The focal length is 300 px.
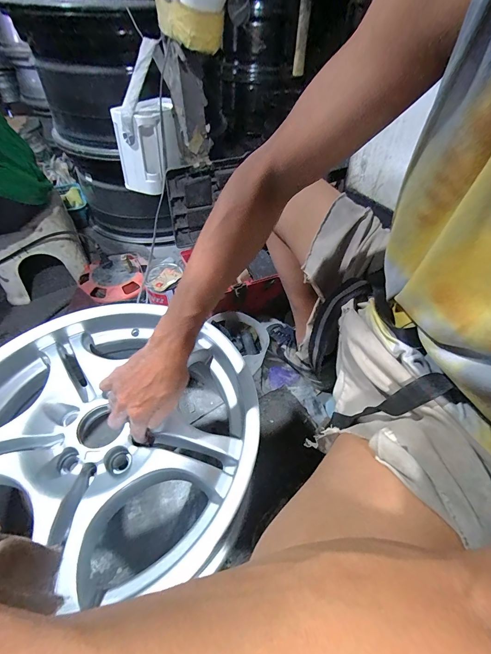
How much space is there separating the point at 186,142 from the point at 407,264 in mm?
556

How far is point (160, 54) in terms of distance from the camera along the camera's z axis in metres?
0.566

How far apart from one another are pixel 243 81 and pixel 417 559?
4.745 ft

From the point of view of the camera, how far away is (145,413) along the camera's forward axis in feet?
1.232

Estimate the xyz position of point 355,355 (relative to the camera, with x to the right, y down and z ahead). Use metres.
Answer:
(0.136, 0.035, 0.364)

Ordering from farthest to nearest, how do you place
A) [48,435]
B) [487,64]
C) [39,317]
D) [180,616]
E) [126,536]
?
1. [39,317]
2. [126,536]
3. [48,435]
4. [487,64]
5. [180,616]

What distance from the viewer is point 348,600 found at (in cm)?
12.5

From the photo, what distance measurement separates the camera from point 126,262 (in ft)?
2.534

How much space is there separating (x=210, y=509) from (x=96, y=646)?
1.037 feet

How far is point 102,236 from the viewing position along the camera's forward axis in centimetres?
103.2

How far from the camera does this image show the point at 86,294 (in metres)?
0.773

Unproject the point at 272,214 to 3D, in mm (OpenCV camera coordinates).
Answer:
(33, -137, 361)

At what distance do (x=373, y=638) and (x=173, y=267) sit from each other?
0.744m

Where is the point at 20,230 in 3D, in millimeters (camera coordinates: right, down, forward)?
(-524, -224, 688)

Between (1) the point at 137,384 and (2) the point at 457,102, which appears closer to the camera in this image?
(2) the point at 457,102

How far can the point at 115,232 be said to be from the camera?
101.1 centimetres

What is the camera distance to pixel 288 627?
0.115 metres

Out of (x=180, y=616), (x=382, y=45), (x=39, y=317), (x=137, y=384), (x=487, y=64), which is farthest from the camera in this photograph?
(x=39, y=317)

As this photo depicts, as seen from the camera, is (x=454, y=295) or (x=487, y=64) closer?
(x=487, y=64)

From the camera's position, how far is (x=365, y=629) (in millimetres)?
116

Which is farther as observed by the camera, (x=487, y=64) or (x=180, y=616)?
(x=487, y=64)

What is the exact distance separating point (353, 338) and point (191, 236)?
0.571 metres

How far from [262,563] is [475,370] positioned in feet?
0.698
